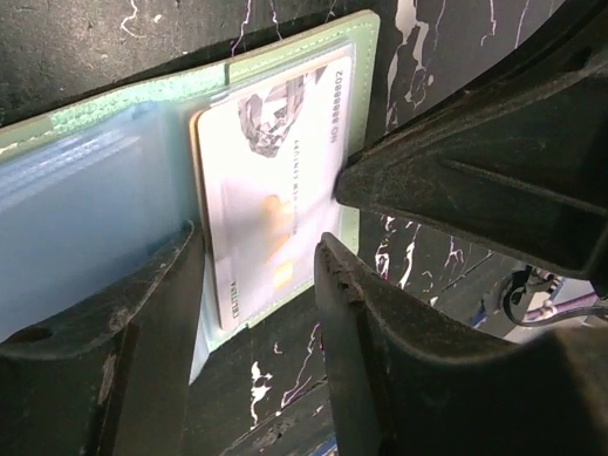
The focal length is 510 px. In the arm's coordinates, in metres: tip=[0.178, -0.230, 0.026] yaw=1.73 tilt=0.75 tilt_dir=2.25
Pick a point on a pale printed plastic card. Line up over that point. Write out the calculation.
Pale printed plastic card: at (273, 133)
Spot straight below the gripper: (237, 227)
Gap right in the image ≈ 0.013 m
Gap up in the image ≈ 0.028 m
Image right, in the arm's axes = (cos(yaw), sin(yaw)) = (cos(1.73), sin(1.73)) = (-0.159, 0.987)
Image up, in the arm's axes = (-sin(yaw), cos(yaw)) = (-0.987, -0.159)
Move = gap right · image right + gap up · image up = 0.013 · (-0.159, 0.987) + 0.028 · (-0.987, -0.159) = (-0.030, 0.008) m
Target = tip + move = (0.178, -0.230) + (-0.030, 0.008) = (0.148, -0.222) m
Length of the move = √((-0.030)² + 0.008²) = 0.031 m
Lined up before moving (within 0.02 m)? 0.031 ≥ 0.02, so no
